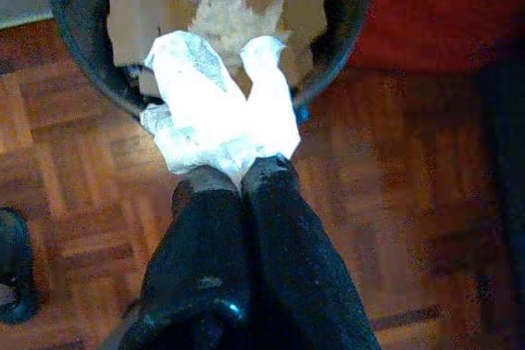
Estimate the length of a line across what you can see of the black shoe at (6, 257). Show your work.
True span ~ 19.8 cm
Opposite edges: (0, 208), (15, 323)
Span in the image = sqrt((15 - 0)**2 + (323 - 208)**2) = 116 px
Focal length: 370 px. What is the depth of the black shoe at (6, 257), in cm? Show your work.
Distance from the camera = focal length * true span / span in the image = 370 * 19.8 / 116 = 63.2 cm
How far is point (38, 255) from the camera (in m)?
0.650
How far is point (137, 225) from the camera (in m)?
0.638
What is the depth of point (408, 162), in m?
0.627
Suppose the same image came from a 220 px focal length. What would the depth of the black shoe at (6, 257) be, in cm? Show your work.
Distance from the camera = focal length * true span / span in the image = 220 * 19.8 / 116 = 37.6 cm
